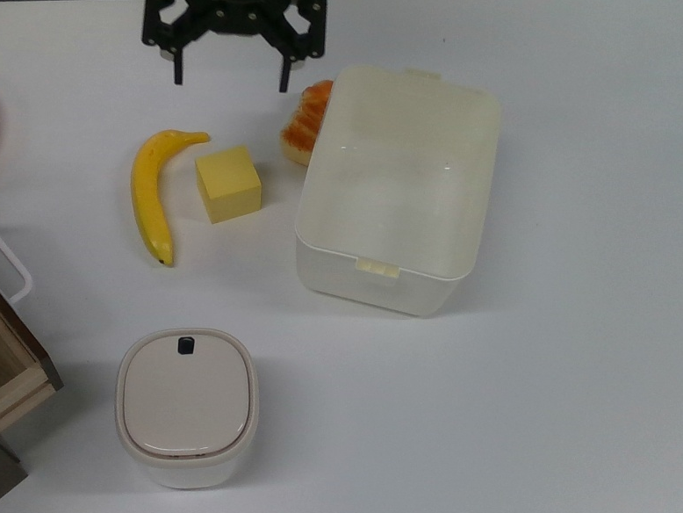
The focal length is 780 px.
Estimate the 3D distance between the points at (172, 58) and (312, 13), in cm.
12.8
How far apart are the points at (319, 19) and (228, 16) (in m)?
0.072
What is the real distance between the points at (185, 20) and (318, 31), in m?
0.108
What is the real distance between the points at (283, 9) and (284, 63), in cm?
5.6
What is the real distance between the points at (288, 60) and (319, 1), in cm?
6.2
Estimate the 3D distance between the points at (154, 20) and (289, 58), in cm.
11.5
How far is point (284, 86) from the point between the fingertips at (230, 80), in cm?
5.0
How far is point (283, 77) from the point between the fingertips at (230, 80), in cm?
5.0
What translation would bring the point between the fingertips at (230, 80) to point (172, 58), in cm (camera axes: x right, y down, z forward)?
-4.8, -1.1, -3.0
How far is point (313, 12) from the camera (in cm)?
61.8
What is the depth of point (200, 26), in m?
0.625
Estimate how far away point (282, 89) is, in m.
0.691
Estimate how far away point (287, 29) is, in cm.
65.7
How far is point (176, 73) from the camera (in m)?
0.676
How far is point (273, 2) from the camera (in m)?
0.611
